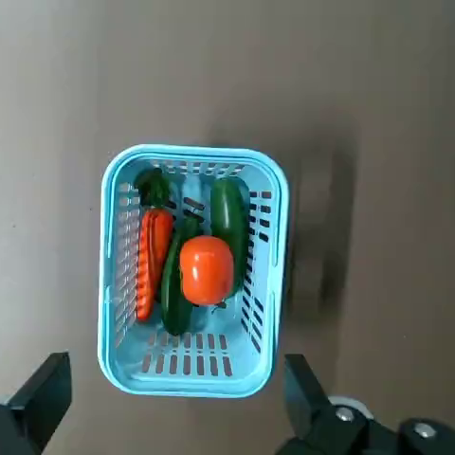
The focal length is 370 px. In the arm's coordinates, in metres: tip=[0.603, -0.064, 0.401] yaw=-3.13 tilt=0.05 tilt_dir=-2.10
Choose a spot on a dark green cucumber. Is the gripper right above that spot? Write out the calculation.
Dark green cucumber: pixel (228, 216)
Spot straight below the gripper: (188, 255)
Offset right in the image ≈ 0.055 m
Offset up in the image ≈ 0.044 m
Image right, in the arm's axes = (cos(yaw), sin(yaw)) = (cos(-3.13), sin(-3.13)) = (-1.000, -0.012)
Image up, in the arm's axes = (-sin(yaw), cos(yaw)) = (0.012, -1.000)
Move = offset right * image right + offset up * image up = 0.055 * (-1.000, -0.012) + 0.044 * (0.012, -1.000) = (-0.054, -0.045) m
Goal = tip + move = (0.603, -0.064) + (-0.054, -0.045) = (0.549, -0.109) m
Distance to move = sqrt((-0.054)^2 + (-0.045)^2) = 0.070 m
Lined up (within 0.02 m)? 0.070 >= 0.02, so no
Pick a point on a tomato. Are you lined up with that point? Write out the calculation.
Tomato: pixel (206, 268)
Spot straight below the gripper: (188, 255)
Offset right in the image ≈ 0.021 m
Offset up in the image ≈ -0.015 m
Image right, in the arm's axes = (cos(yaw), sin(yaw)) = (cos(-3.13), sin(-3.13)) = (-1.000, -0.012)
Image up, in the arm's axes = (-sin(yaw), cos(yaw)) = (0.012, -1.000)
Move = offset right * image right + offset up * image up = 0.021 * (-1.000, -0.012) + (-0.015) * (0.012, -1.000) = (-0.021, 0.015) m
Goal = tip + move = (0.603, -0.064) + (-0.021, 0.015) = (0.582, -0.049) m
Distance to move = sqrt((-0.021)^2 + 0.015^2) = 0.026 m
Lined up (within 0.02 m)? 0.026 >= 0.02, so no
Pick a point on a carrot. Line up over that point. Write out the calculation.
Carrot: pixel (153, 254)
Spot straight below the gripper: (188, 255)
Offset right in the image ≈ -0.050 m
Offset up in the image ≈ -0.006 m
Image right, in the arm's axes = (cos(yaw), sin(yaw)) = (cos(-3.13), sin(-3.13)) = (-1.000, -0.012)
Image up, in the arm's axes = (-sin(yaw), cos(yaw)) = (0.012, -1.000)
Move = offset right * image right + offset up * image up = -0.050 * (-1.000, -0.012) + (-0.006) * (0.012, -1.000) = (0.050, 0.007) m
Goal = tip + move = (0.603, -0.064) + (0.050, 0.007) = (0.653, -0.057) m
Distance to move = sqrt(0.050^2 + 0.007^2) = 0.050 m
Lined up before moving (within 0.02 m)? 0.050 >= 0.02, so no
